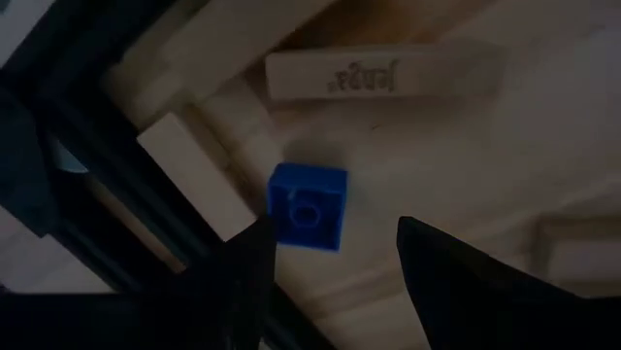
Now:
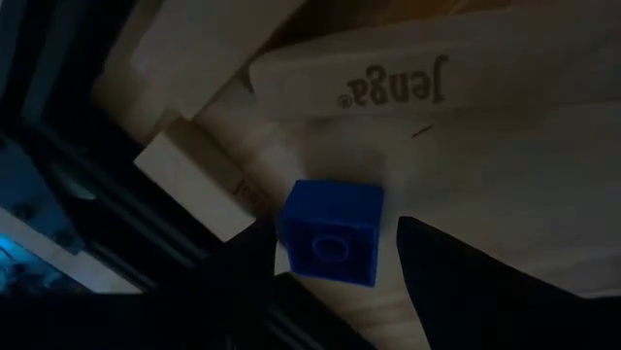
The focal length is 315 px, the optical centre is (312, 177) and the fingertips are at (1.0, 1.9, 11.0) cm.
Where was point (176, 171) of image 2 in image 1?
[176, 148]
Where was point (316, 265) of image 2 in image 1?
[292, 233]
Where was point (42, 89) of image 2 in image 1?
[72, 65]
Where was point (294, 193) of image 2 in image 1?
[277, 172]
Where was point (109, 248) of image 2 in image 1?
[81, 230]
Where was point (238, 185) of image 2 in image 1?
[228, 165]
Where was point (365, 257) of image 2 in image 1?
[332, 222]
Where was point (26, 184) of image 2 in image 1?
[18, 154]
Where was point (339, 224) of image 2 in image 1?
[317, 190]
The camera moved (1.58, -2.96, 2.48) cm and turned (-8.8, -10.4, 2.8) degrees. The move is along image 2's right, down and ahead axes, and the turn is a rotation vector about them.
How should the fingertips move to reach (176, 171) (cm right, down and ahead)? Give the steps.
Same point in image 1: (176, 148)
Lens distortion: small
Corrected for the turn = (176, 148) rotated by (8.8, 10.4, -2.8) degrees = (235, 106)
Shift in y = 106 − 171 = -65 px
Pixels from centre = 106 − 177 = -71 px
Depth = (focal length × move down − pixels from centre × move ahead) ÷ shift = (315 × (-2.96) − (-71) × 2.48) ÷ (-65) = (-932.4 − (-176.08)) ÷ (-65) = -756.32 ÷ (-65) = 11.6 cm
Right of the camera = (x − centre x) × depth ÷ focal length = (176 − 312) × 11.6 ÷ 315 = -5.0 cm
Down from the camera = (y − centre y) × depth ÷ focal length = (171 − 177) × 11.6 ÷ 315 = -0.2 cm
Offset = (right, down, depth) − fingertips = (-5.0, -0.2, 11.6) − (1.0, 1.9, 11.0) = (-6.0, -2.1, 0.6) cm
Would the fingertips close on that exact spot? no
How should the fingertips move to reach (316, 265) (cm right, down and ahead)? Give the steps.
Same point in image 1: (292, 233)
Lens distortion: small
Corrected for the turn = (292, 233) rotated by (8.8, 10.4, -2.8) degrees = (351, 184)
Shift in y = 184 − 265 = -81 px
Pixels from centre = 184 − 177 = 7 px
Depth = (focal length × move down − pixels from centre × move ahead) ÷ shift = (315 × (-2.96) − 7 × 2.48) ÷ (-81) = (-932.4 − 17.36) ÷ (-81) = -949.76 ÷ (-81) = 11.7 cm
Right of the camera = (x − centre x) × depth ÷ focal length = (316 − 312) × 11.7 ÷ 315 = 0.1 cm
Down from the camera = (y − centre y) × depth ÷ focal length = (265 − 177) × 11.7 ÷ 315 = 3.3 cm
Offset = (right, down, depth) − fingertips = (0.1, 3.3, 11.7) − (1.0, 1.9, 11.0) = (-0.9, 1.4, 0.7) cm
Would the fingertips close on that exact spot? maybe
